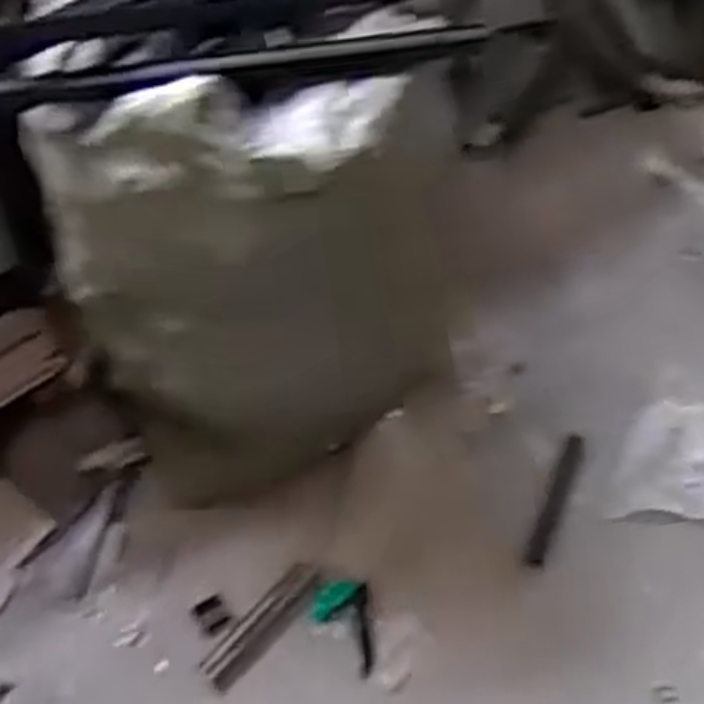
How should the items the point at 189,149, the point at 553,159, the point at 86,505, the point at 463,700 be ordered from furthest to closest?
the point at 553,159 > the point at 86,505 > the point at 463,700 > the point at 189,149

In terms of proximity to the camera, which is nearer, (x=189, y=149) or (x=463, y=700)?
(x=189, y=149)

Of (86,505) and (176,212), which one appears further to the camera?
(86,505)

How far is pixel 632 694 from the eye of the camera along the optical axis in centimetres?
145.0

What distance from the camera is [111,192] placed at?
111.4 centimetres

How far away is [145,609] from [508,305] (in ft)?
2.256

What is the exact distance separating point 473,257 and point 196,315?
606 mm

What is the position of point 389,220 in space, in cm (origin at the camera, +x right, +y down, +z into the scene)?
(3.8, -13.2, 115.0)

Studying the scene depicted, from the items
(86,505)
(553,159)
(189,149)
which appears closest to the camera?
(189,149)

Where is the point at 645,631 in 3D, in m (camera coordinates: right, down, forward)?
(0.389, 0.369, 1.489)

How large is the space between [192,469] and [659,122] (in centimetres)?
98.0

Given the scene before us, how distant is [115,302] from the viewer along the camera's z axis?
4.037 ft

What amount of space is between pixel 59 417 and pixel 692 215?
1.032 m

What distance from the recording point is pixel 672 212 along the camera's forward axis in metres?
1.820

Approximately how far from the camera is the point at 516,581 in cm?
150.4

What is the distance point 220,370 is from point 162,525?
343mm

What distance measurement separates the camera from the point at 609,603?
1507 mm

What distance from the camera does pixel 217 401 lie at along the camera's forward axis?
4.526 ft

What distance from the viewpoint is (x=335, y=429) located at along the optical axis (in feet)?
5.158

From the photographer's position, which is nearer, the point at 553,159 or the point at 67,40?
the point at 67,40

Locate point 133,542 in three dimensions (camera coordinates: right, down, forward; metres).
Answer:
(-0.298, 0.260, 1.551)

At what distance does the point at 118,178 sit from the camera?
3.614 ft

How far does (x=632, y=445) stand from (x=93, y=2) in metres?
0.919
